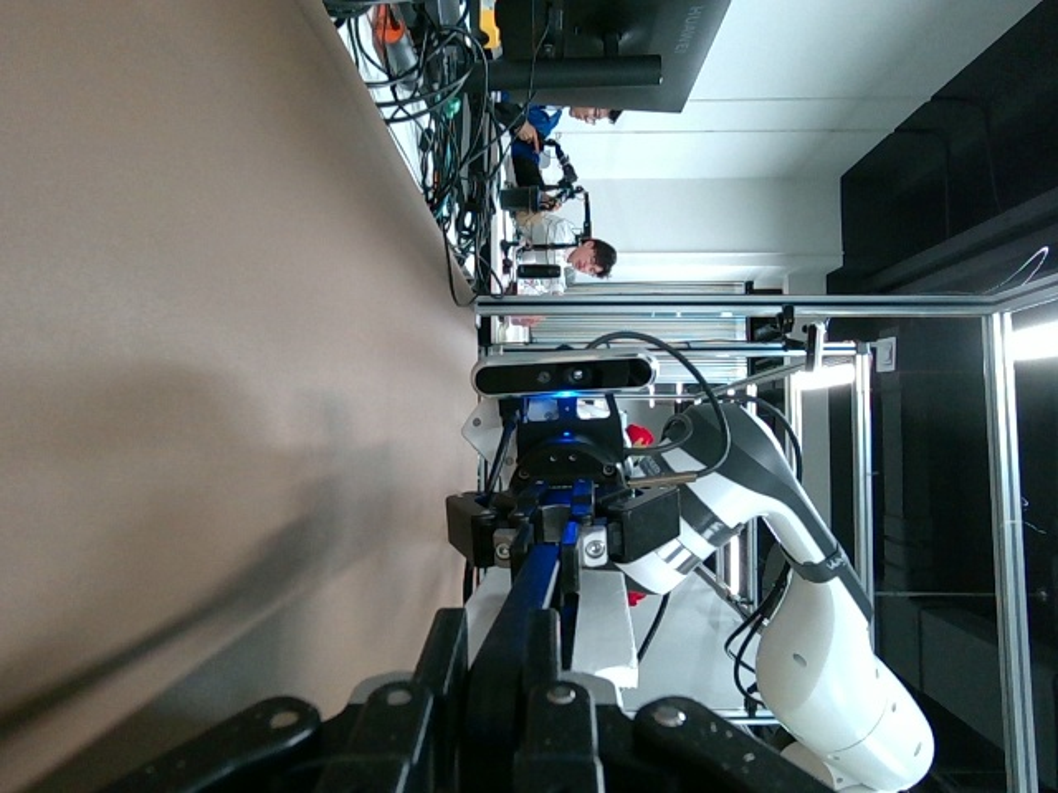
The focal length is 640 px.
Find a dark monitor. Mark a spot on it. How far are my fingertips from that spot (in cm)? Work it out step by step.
Where the fingertips would meet: pixel (494, 646), depth ≈ 16.4 cm
Dark monitor: pixel (546, 32), depth ≈ 88.1 cm
Ahead = object depth - fingertip depth = 88.1 - 16.4 = 71.7 cm
Right of the fingertips ≈ 2.7 cm
Down from the fingertips ≈ -57.7 cm
Total distance = √(ahead² + right² + down²) = √(71.7² + 2.7² + (-57.7)²) = 92.1 cm
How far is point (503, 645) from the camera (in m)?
0.151
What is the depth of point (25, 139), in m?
0.211
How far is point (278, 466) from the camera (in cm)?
40.9
